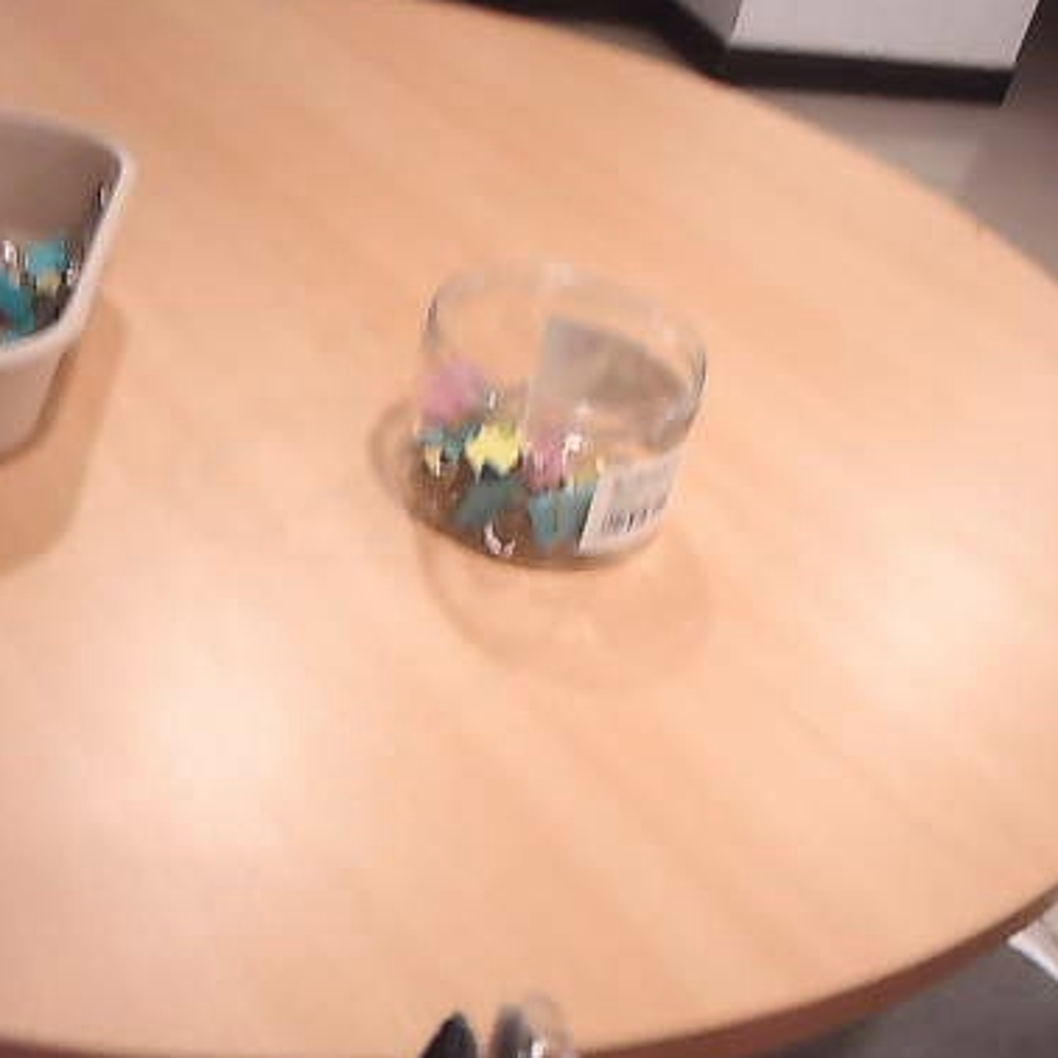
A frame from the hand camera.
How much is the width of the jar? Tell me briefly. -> I'd estimate 92mm.
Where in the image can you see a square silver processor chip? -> The camera can't see the square silver processor chip from here.
